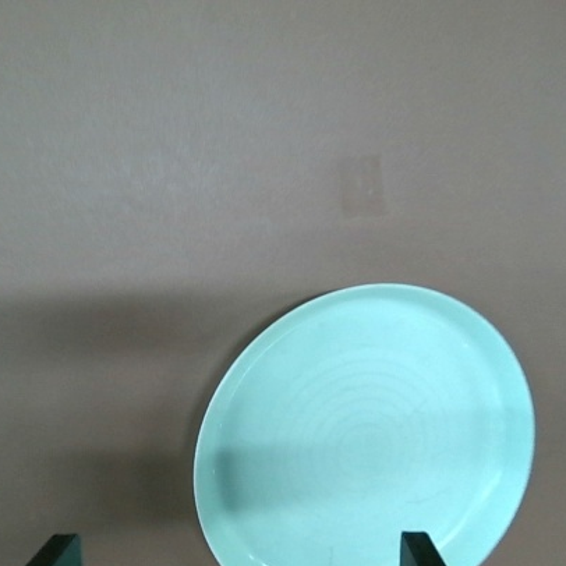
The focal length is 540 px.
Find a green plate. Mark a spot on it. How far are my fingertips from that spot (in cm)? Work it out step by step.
Where the fingertips would meet: at (240, 544), depth ≈ 16.4 cm
Green plate: at (365, 453), depth ≈ 28.9 cm
Ahead = object depth − fingertip depth = 28.9 − 16.4 = 12.5 cm
Right of the fingertips ≈ 5.9 cm
Down from the fingertips ≈ -0.2 cm
Distance = √(ahead² + right² + down²) = √(12.5² + 5.9² + (-0.2)²) = 13.8 cm
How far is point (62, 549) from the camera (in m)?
0.138
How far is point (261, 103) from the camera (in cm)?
24.5
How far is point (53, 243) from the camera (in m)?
0.236
